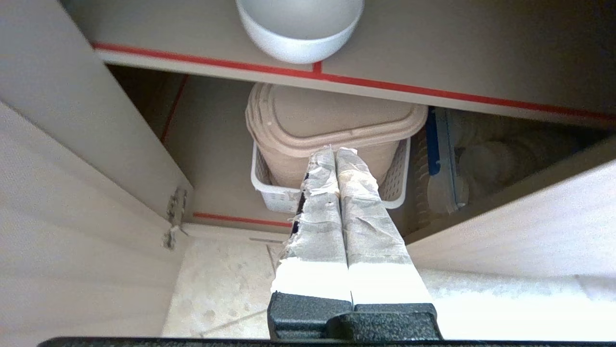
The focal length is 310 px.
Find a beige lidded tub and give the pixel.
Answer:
(332, 120)

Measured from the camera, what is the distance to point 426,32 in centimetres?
36.0

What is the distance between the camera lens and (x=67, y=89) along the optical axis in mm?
285

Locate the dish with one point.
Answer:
[298, 38]

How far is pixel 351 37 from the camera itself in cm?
34.6

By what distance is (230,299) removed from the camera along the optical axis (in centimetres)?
70.3

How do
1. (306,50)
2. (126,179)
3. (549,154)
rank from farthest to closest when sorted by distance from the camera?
(549,154)
(126,179)
(306,50)

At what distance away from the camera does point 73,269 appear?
13.06 inches

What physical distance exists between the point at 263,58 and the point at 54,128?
0.203 meters

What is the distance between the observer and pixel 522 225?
0.330 m

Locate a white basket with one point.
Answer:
[272,194]

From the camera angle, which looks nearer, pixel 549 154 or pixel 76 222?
pixel 76 222

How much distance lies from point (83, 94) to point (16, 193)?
0.112m

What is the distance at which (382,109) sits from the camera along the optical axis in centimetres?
42.2

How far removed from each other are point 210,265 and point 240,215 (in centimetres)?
14.6

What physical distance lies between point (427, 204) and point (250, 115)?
37.0cm

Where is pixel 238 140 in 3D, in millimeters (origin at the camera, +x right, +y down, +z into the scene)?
(-166, -91, 764)

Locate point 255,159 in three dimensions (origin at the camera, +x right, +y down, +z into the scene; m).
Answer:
(-0.085, -0.030, 0.524)

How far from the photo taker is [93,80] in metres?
0.319

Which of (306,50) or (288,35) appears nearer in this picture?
(306,50)
